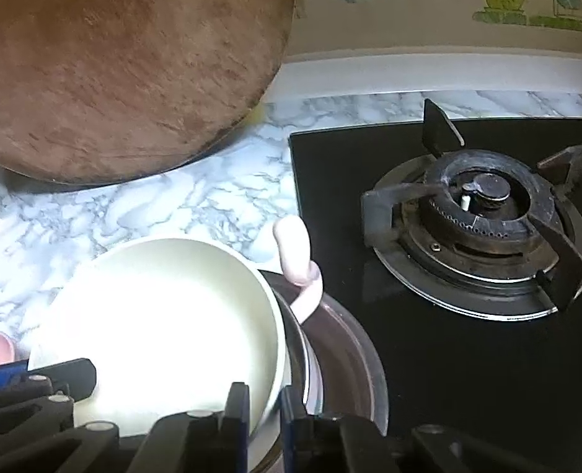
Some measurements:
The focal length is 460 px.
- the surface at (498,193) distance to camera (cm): 34.0
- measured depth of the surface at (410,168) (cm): 43.0
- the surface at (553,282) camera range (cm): 29.0
